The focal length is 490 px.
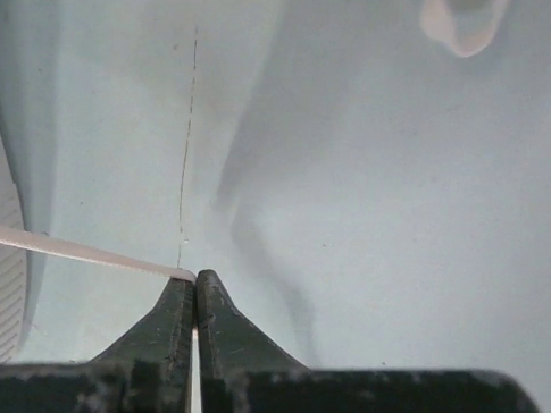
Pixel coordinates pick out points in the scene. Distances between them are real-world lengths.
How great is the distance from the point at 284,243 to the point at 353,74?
2.26 inches

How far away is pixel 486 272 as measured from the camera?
168mm

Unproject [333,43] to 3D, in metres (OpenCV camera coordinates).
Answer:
(0.016, -0.048, 0.151)

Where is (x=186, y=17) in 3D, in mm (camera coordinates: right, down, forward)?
(-27, -58, 149)

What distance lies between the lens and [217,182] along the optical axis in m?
0.162

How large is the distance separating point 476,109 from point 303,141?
0.166 ft

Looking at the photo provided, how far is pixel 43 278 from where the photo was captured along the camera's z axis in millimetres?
171

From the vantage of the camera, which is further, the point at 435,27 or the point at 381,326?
the point at 381,326

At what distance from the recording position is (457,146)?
158 millimetres

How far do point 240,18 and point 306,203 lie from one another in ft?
0.200

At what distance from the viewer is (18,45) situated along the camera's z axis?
151mm

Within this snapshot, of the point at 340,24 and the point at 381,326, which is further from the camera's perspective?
the point at 381,326

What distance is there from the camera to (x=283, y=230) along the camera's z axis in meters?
0.165

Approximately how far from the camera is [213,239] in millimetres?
166

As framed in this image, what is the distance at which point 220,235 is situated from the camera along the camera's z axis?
0.166 meters

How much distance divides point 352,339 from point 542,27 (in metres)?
0.110

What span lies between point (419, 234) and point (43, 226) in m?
0.129

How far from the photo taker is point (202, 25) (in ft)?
0.491

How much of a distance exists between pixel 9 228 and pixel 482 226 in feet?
0.507

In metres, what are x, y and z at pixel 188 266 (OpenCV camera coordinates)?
(-0.031, 0.021, 0.169)

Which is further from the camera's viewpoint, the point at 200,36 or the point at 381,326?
the point at 381,326
